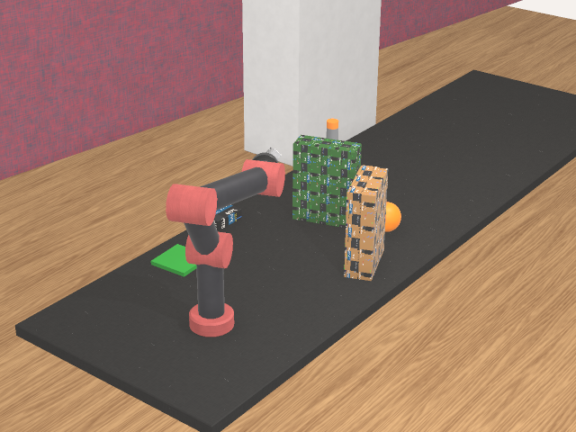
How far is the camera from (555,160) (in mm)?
3091

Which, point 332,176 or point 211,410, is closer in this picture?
point 211,410

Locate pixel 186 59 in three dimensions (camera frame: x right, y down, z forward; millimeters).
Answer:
(-489, -754, 5300)

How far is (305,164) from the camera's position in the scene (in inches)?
105.86

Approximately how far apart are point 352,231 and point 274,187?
0.797 feet

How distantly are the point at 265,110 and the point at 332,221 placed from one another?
7.258ft

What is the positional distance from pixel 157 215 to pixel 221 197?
2.376 meters

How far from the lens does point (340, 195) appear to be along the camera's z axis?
8.842ft

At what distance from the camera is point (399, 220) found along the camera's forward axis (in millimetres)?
2689

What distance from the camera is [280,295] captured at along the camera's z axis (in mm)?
2451

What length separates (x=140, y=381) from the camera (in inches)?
85.31

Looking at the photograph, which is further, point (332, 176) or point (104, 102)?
point (104, 102)

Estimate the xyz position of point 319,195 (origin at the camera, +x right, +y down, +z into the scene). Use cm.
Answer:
(7.7, -5.0, 271.6)

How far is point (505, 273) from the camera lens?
4.098 m

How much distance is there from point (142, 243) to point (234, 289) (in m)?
1.867

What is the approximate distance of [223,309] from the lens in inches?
91.11
